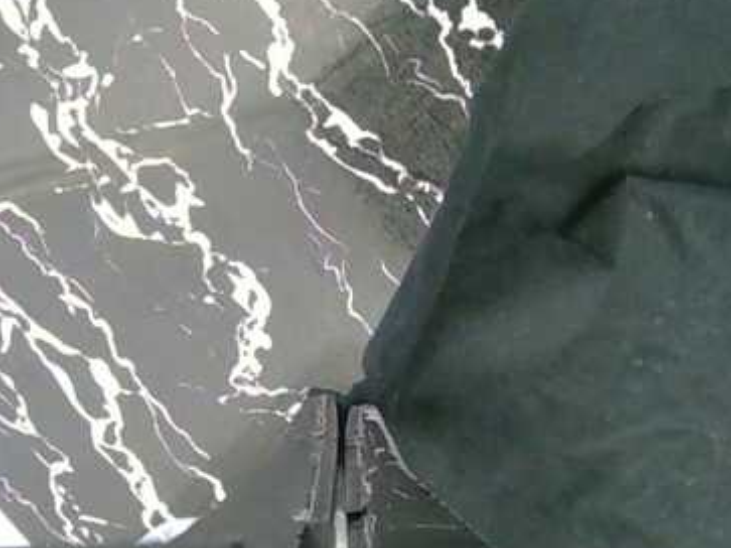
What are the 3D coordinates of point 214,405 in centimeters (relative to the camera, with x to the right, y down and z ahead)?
(-7.6, 6.7, 39.1)

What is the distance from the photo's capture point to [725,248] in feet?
0.887

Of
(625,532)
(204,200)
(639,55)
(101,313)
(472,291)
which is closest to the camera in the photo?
(639,55)

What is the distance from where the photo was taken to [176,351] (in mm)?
389

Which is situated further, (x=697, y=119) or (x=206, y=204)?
(x=206, y=204)

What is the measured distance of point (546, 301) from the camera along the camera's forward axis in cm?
28.5

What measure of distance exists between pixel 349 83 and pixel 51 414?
25.5cm

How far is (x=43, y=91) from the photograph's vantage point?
0.369 m

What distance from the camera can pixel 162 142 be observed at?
0.356m

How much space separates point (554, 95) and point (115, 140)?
0.679 feet

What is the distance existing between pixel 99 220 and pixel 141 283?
36 millimetres

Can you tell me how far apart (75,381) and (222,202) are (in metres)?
0.144

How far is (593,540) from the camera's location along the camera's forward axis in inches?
12.54

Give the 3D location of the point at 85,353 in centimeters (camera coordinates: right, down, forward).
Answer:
(-14.8, 4.2, 40.9)

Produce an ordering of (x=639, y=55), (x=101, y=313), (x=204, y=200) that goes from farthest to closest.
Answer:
(x=101, y=313)
(x=204, y=200)
(x=639, y=55)

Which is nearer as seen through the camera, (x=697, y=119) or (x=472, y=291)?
(x=697, y=119)

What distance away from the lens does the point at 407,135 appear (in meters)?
0.317

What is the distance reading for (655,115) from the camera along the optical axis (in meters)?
0.260

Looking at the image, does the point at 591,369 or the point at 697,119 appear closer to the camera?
the point at 697,119

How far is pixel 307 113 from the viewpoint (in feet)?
1.078

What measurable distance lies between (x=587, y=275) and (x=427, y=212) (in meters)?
0.073

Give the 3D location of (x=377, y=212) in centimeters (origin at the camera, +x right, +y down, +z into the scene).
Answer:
(0.5, -2.5, 33.1)

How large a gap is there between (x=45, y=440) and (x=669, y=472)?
33.1cm
